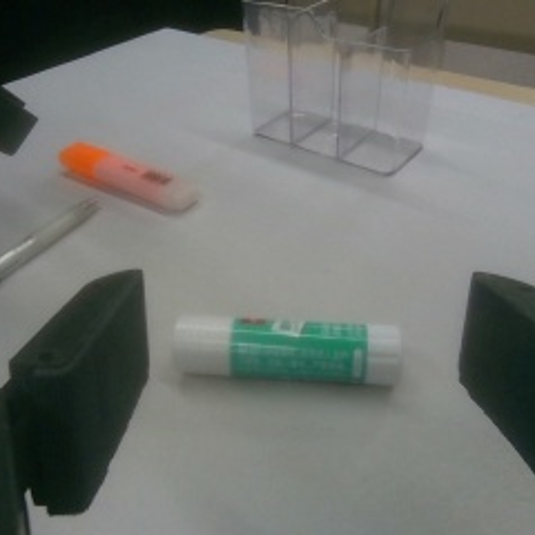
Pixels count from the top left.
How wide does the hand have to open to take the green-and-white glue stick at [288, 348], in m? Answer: 0.026 m
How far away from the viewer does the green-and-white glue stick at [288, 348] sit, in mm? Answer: It's 200 mm away.
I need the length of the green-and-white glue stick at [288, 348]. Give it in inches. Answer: That's around 3.7 in.
